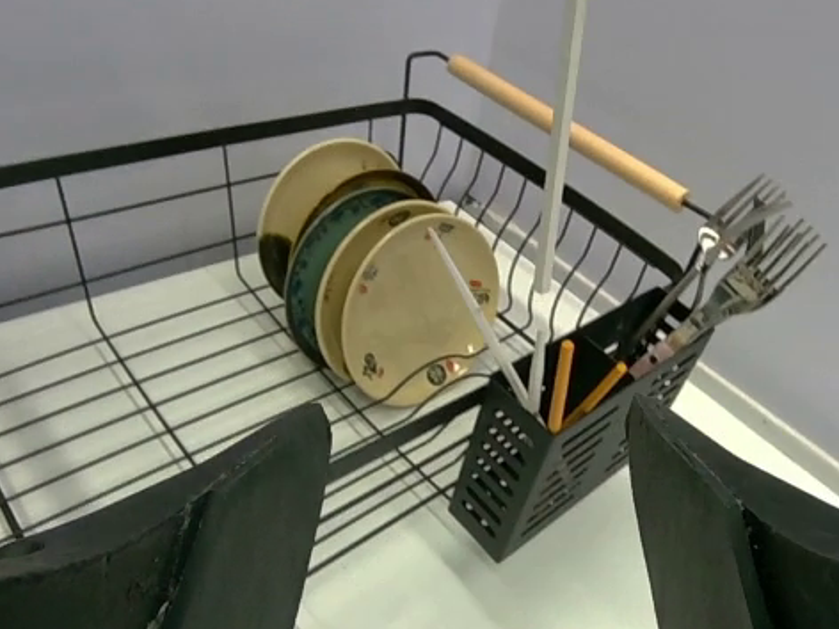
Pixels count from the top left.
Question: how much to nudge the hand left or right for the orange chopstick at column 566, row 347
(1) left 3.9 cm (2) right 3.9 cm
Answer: (2)

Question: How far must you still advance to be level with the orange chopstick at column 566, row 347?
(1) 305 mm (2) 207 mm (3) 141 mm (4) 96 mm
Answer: (3)

